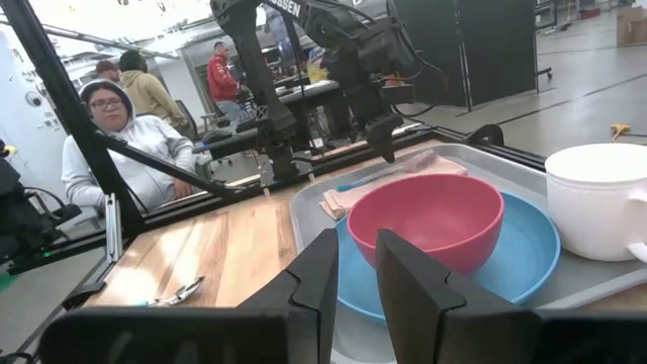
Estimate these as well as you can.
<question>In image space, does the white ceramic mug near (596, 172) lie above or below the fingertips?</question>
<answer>Above.</answer>
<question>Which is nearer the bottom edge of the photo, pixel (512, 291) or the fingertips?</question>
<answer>Pixel (512, 291).</answer>
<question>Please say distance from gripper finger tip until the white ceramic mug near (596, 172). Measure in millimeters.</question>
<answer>294 millimeters.</answer>
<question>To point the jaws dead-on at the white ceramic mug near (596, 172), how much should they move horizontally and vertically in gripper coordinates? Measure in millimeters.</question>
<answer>Right 231 millimeters; down 36 millimeters.</answer>
